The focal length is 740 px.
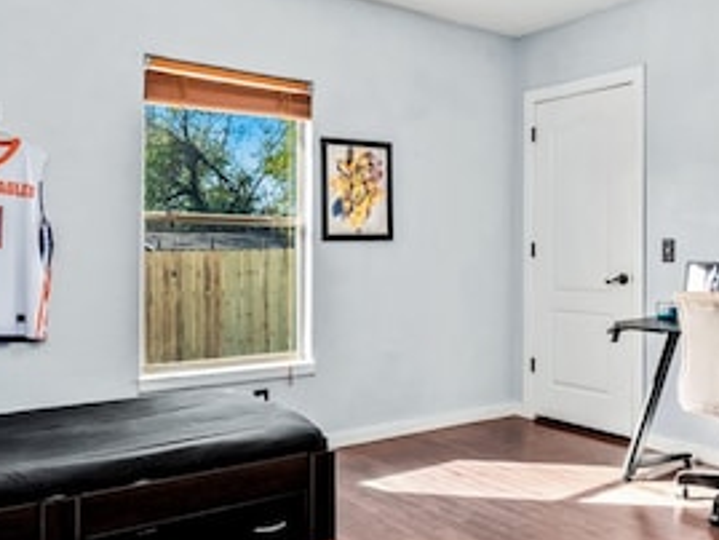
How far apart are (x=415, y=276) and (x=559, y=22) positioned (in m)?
1.94

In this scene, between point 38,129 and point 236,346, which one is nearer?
point 38,129

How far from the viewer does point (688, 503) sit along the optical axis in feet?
10.8

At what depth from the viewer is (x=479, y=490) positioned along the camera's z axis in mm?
3578

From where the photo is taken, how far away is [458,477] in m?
3.79

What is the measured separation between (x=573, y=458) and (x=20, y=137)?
322 centimetres

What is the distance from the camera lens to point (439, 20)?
15.7 feet

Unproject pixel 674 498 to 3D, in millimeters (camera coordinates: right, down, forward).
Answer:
(1497, 1080, 3381)

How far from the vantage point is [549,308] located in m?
4.95

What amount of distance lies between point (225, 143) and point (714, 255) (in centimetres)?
274

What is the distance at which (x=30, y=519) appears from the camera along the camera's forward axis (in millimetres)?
2488

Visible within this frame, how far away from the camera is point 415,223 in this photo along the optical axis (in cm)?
470

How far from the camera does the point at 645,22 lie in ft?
14.0

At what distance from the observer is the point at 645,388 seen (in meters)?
4.28

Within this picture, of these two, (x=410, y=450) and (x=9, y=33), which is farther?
(x=410, y=450)

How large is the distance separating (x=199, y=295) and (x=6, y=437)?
1.33 m

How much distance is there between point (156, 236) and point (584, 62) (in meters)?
2.84

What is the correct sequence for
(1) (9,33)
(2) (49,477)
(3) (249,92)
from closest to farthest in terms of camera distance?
(2) (49,477), (1) (9,33), (3) (249,92)

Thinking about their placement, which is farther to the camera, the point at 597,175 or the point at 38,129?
the point at 597,175

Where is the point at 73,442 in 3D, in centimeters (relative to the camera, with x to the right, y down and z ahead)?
(-101, 62, 281)

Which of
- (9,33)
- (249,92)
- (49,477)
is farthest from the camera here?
(249,92)

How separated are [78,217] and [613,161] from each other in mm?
3042

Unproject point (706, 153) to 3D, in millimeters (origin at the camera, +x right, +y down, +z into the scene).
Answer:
(1937, -644, 3940)
